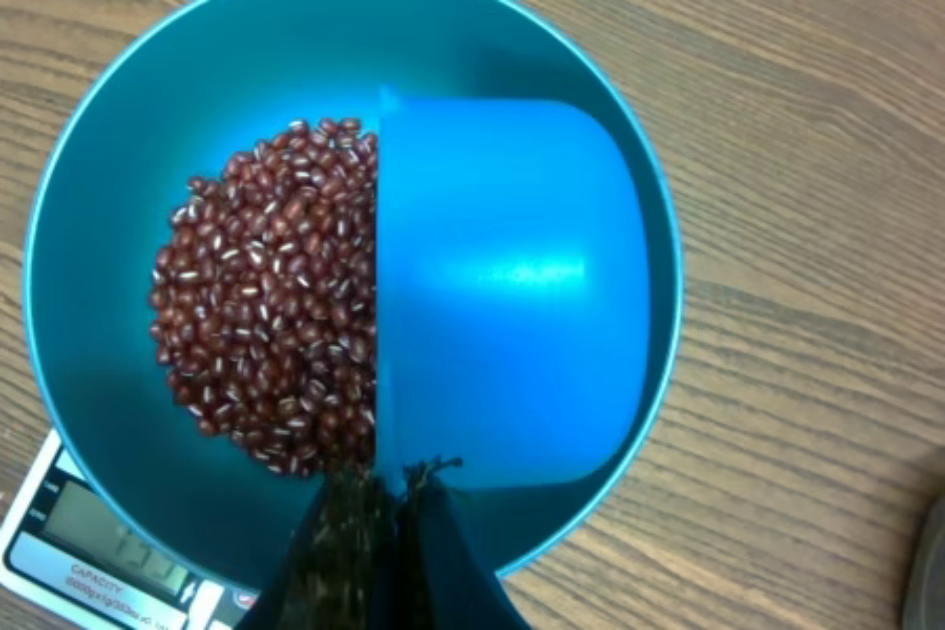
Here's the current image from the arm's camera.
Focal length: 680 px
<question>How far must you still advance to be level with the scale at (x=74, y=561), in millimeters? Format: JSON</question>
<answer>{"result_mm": 97}</answer>
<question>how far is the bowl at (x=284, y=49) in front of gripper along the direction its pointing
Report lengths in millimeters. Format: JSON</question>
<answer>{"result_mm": 147}</answer>
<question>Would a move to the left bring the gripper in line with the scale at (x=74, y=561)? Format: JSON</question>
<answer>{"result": true}</answer>
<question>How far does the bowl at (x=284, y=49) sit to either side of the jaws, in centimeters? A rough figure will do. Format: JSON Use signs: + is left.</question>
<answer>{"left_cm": 4}</answer>
